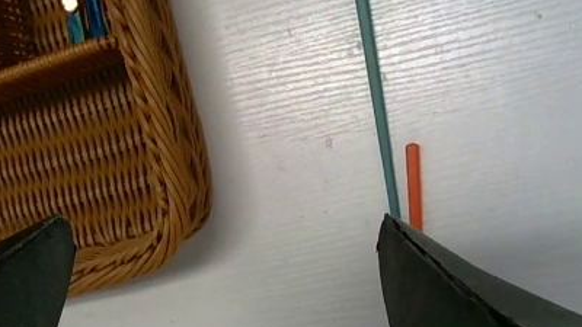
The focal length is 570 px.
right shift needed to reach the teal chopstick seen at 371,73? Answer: Yep.
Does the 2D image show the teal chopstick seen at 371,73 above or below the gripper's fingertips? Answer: Above.
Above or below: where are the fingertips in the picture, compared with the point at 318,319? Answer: Above.
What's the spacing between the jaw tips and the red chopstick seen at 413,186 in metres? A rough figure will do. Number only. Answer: 0.19
